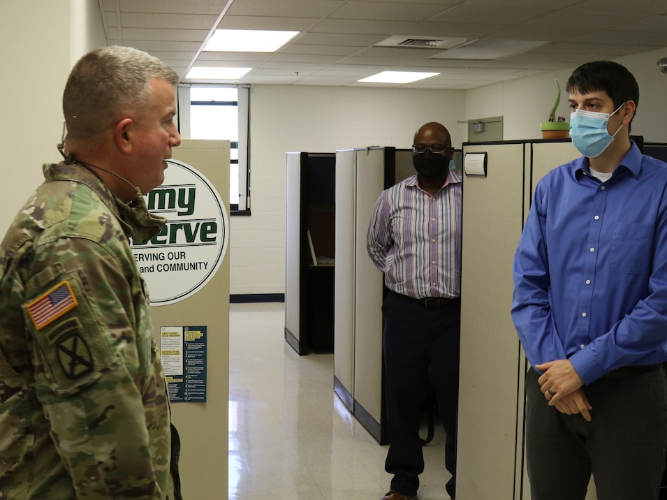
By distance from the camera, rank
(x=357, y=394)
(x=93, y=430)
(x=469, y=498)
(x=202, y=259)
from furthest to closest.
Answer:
(x=357, y=394), (x=469, y=498), (x=202, y=259), (x=93, y=430)

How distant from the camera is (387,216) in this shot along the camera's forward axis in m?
3.47

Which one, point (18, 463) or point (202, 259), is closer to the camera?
point (18, 463)

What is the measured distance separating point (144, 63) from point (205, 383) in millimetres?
1503

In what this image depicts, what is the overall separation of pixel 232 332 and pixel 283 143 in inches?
114

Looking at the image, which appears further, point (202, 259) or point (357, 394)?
point (357, 394)

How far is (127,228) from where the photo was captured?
1.29 m

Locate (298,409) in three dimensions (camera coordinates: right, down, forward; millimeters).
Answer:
(-230, 1050, 4768)

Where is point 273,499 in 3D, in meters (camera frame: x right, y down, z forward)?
(-0.28, 1.17, 3.39)

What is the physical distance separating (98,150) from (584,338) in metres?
1.41

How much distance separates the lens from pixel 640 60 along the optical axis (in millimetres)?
6651

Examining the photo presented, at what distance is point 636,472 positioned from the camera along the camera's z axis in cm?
194

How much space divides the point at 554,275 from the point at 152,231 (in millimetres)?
1230

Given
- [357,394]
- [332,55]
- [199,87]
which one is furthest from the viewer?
[199,87]

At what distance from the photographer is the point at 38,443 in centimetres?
114

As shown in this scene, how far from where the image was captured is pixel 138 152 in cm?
124

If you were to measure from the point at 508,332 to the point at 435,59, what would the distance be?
498cm

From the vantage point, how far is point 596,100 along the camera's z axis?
204 centimetres

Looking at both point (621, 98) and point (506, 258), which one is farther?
point (506, 258)

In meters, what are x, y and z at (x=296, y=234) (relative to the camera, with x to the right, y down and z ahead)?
(-0.32, -0.13, 6.33)

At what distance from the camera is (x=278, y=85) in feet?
29.6

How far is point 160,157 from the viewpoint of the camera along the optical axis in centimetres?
127

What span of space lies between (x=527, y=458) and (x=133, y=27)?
4644mm
